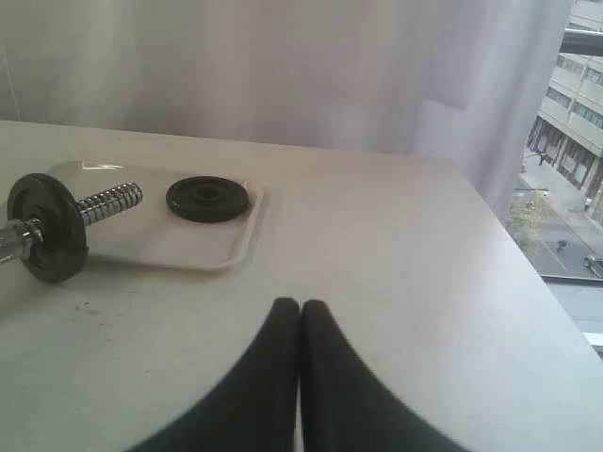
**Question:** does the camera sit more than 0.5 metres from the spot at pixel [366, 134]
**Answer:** yep

